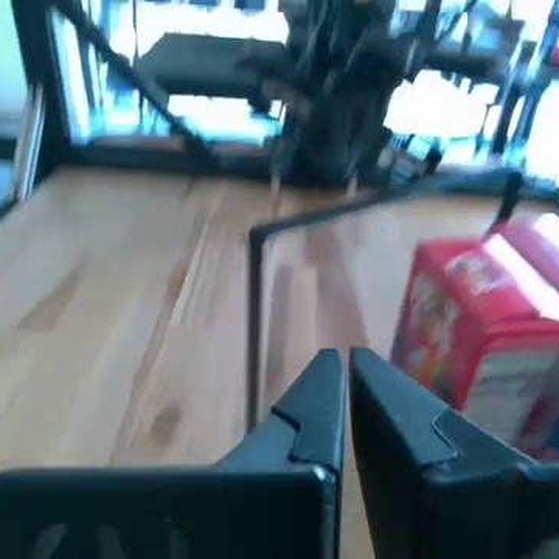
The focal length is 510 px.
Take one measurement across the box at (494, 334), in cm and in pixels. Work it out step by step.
Actual span ≈ 7.8 cm
Opposite edges: (406, 287), (550, 364)
Span in pixels = √((550 − 406)² + (364 − 287)²) = 163 px
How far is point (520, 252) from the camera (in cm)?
25.4
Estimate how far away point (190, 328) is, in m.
0.44
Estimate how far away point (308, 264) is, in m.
0.55
